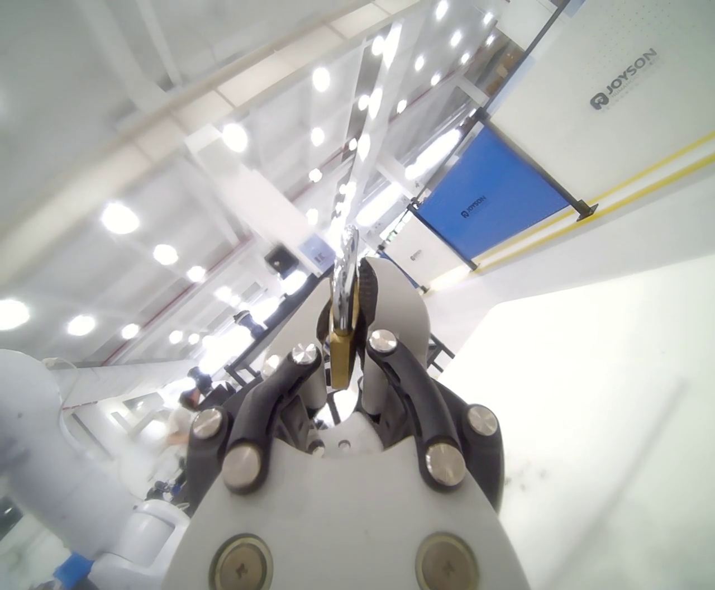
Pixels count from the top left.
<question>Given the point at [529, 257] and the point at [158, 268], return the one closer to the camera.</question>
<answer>The point at [529, 257] is nearer.</answer>
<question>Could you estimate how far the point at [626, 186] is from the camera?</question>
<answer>Looks like 1.72 metres.</answer>
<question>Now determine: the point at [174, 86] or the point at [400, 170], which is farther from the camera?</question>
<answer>Looks like the point at [400, 170].</answer>
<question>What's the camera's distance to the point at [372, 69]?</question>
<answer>The point at [372, 69] sits about 3.44 metres away.</answer>
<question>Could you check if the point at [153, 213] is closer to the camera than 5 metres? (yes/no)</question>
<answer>yes</answer>
